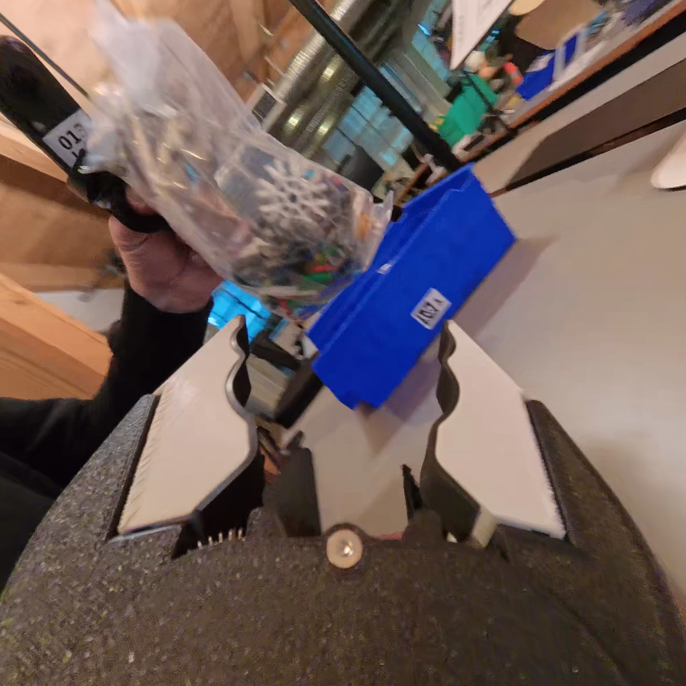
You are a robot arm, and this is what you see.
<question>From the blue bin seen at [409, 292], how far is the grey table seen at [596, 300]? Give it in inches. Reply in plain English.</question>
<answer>Measured in 3D, the distance from the blue bin seen at [409, 292] to the grey table seen at [596, 300] is 6.7 in.</answer>
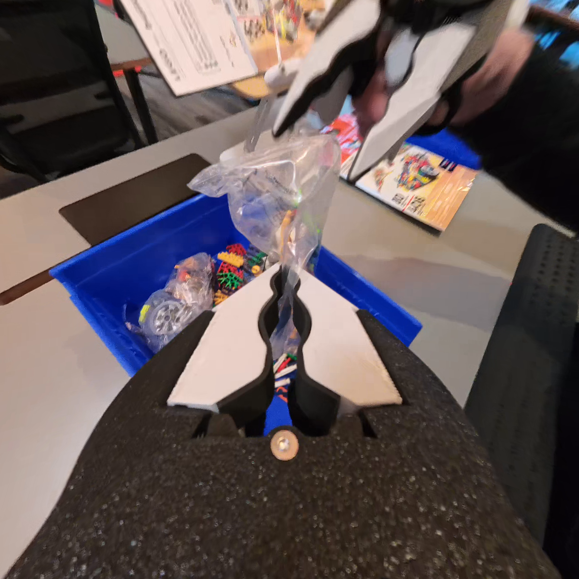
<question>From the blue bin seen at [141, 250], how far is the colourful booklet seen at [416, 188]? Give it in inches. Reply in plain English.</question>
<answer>Measured in 3D, the distance from the blue bin seen at [141, 250] to the colourful booklet seen at [416, 188] is 20.5 in.</answer>
